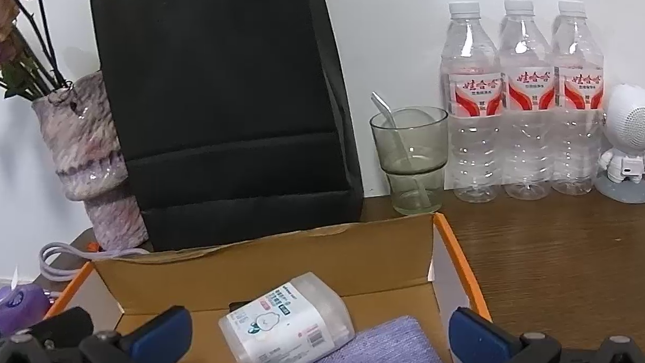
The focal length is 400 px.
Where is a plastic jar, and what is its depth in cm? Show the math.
Position in the image: (286, 328)
Edge pixels: (234, 357), (342, 300)
Apparent span = √((342 − 234)² + (357 − 300)²) = 122 px
Actual span ≈ 8.3 cm
Distance = focal length × actual span / apparent span = 400 × 8.3 / 122 = 27.2 cm
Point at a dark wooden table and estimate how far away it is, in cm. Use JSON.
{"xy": [585, 259], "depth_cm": 30.9}
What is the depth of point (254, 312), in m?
0.276
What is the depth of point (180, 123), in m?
0.384
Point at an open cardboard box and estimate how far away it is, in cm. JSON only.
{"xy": [267, 265], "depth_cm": 32.5}
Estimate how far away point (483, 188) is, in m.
0.432
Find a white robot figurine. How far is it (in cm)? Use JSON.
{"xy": [630, 143], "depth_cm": 34.4}
